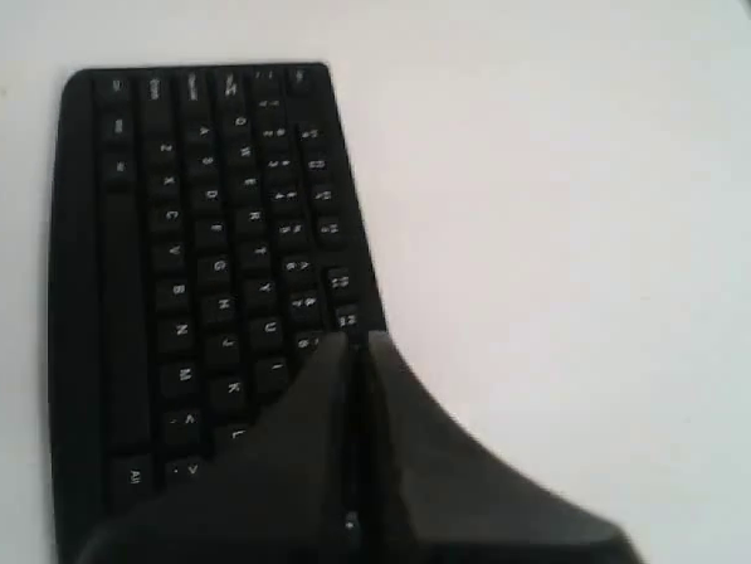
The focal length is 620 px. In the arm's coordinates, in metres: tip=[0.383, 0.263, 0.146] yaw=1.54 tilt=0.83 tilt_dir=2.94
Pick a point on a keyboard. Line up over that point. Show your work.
Keyboard: at (210, 246)
Going straight down, the gripper lands at: (271, 483)
Gap right in the picture ≈ -0.036 m
Gap up in the picture ≈ 0.101 m
Picture right, in the arm's axes = (cos(yaw), sin(yaw)) = (cos(1.54), sin(1.54)) = (0.031, 1.000)
Picture up, in the arm's axes = (-sin(yaw), cos(yaw)) = (-1.000, 0.031)
Move = gap right * picture right + gap up * picture up = -0.036 * (0.031, 1.000) + 0.101 * (-1.000, 0.031) = (-0.102, -0.033) m
Goal = tip + move = (0.383, 0.263) + (-0.102, -0.033) = (0.281, 0.230) m
Distance to move = sqrt((-0.102)^2 + (-0.033)^2) = 0.107 m
Lined up to begin with (within 0.02 m)? 0.107 >= 0.02, so no
